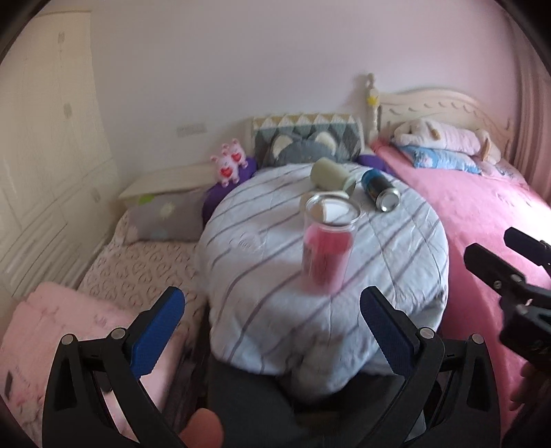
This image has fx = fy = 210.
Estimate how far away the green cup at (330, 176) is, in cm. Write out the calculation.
True span ≈ 11.7 cm
Endpoints: (311, 168), (354, 187)
Apparent span = √((354 - 311)² + (187 - 168)²) = 47 px
Depth = focal length × true span / apparent span = 210 × 11.7 / 47 = 52.3 cm
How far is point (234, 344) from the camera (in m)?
0.343
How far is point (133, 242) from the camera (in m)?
1.156
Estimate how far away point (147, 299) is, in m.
0.812
